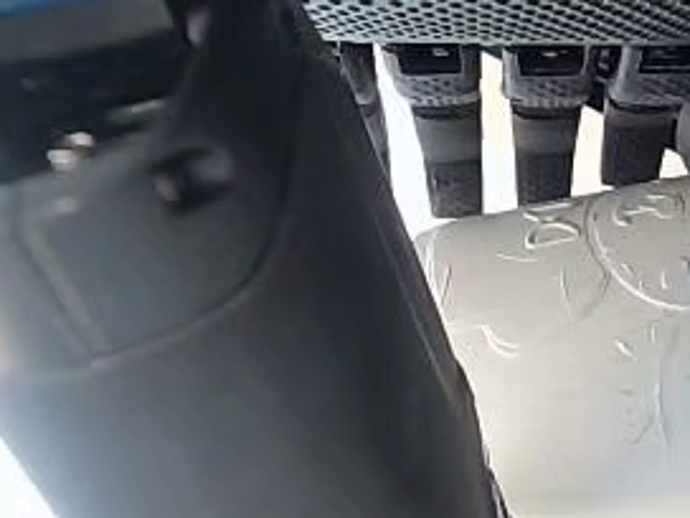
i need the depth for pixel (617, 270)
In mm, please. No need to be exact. 112 millimetres
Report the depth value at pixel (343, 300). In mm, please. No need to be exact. 62 millimetres
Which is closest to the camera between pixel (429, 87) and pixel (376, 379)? Pixel (376, 379)
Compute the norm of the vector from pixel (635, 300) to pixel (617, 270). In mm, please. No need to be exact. 5 millimetres
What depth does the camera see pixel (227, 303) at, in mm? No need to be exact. 57 millimetres
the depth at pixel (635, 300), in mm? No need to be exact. 109 millimetres
